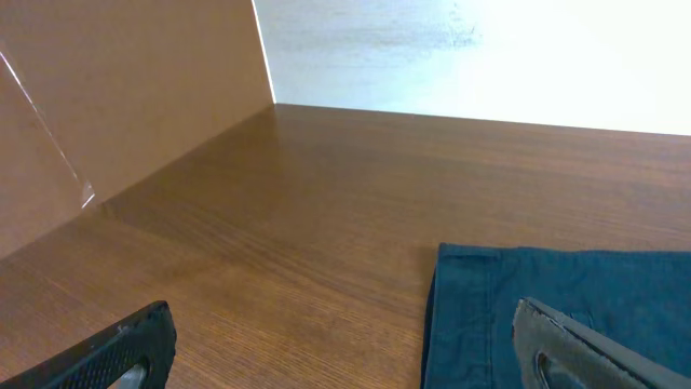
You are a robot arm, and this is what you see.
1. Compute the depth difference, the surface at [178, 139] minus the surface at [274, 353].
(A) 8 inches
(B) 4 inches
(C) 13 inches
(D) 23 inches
C
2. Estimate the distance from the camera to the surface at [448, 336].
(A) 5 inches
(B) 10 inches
B
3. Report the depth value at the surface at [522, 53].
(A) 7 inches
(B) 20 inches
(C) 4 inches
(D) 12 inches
B
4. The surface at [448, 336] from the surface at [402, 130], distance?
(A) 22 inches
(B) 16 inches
B
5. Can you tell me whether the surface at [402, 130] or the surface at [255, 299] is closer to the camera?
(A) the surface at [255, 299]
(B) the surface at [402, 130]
A
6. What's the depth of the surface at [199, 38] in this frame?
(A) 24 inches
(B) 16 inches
A
